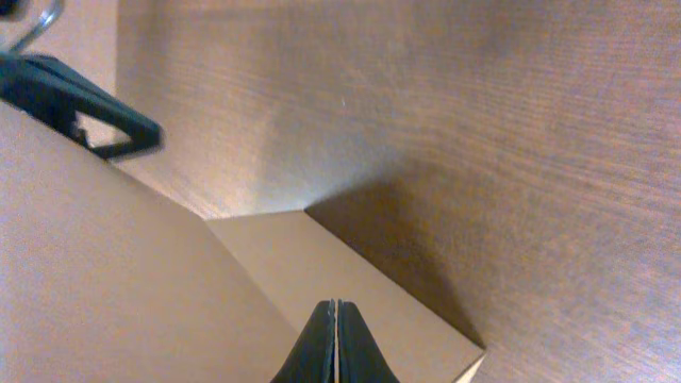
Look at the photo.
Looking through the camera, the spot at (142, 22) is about 63.1 centimetres away.
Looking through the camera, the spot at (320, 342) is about 6.8 centimetres away.
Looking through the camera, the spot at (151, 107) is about 61.2 centimetres away.
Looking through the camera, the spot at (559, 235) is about 18.4 centimetres away.
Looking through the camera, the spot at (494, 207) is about 20.7 centimetres away.
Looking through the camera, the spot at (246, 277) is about 19.7 centimetres away.
